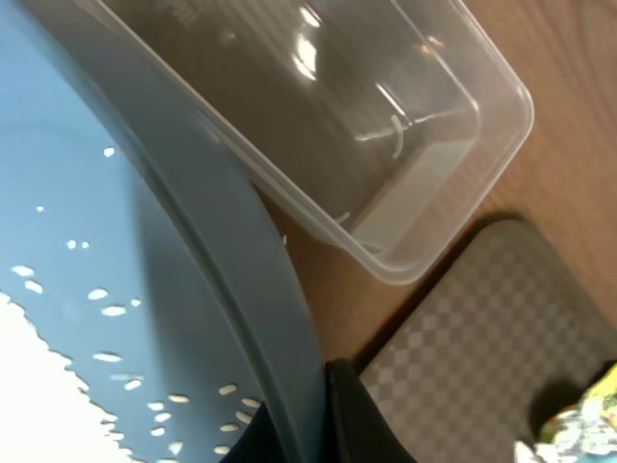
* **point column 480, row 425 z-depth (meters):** 0.347
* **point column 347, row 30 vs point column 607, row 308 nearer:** point column 347, row 30
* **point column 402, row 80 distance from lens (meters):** 0.285
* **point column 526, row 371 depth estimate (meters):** 0.359
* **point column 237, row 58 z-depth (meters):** 0.274
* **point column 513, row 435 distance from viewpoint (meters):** 0.359
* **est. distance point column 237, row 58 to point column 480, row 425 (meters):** 0.344
